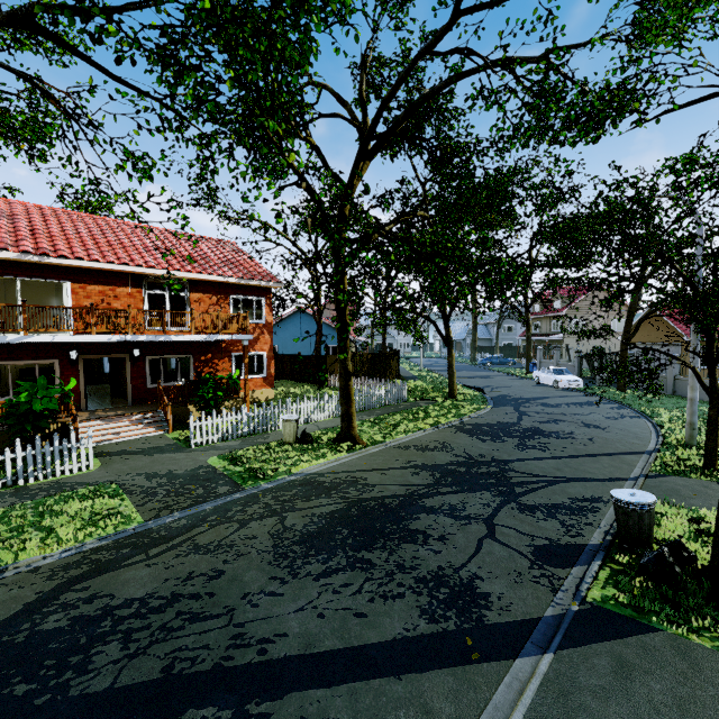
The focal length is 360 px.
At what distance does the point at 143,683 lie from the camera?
4.02 meters

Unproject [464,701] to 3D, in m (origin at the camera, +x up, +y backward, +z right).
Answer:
(-3.63, -3.81, 1.11)

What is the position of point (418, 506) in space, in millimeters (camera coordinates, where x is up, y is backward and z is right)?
(-3329, -8164, 1339)

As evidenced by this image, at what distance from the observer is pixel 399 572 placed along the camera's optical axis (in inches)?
232

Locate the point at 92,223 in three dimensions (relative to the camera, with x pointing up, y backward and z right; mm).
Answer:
(6561, -17281, -12826)

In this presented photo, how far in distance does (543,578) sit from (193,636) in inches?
204

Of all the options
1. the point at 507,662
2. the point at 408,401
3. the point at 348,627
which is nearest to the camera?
the point at 507,662

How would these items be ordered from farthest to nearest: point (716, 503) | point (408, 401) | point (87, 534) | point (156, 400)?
point (408, 401), point (156, 400), point (716, 503), point (87, 534)

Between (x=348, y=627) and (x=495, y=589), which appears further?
(x=495, y=589)

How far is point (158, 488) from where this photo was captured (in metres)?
9.12

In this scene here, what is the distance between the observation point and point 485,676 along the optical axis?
409 centimetres

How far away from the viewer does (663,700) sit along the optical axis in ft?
12.2

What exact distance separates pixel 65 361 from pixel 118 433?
3.95m

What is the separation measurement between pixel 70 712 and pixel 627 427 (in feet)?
59.4

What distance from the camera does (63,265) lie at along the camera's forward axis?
45.3 feet

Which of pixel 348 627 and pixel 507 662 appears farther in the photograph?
pixel 348 627

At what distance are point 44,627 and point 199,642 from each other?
222 centimetres

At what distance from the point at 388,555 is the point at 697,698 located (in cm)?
397

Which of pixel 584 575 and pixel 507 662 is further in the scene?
pixel 584 575

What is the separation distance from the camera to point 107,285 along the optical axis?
14922mm

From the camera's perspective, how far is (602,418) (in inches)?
654

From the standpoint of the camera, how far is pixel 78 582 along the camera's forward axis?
5723 millimetres

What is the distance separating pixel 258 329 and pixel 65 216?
1021 centimetres
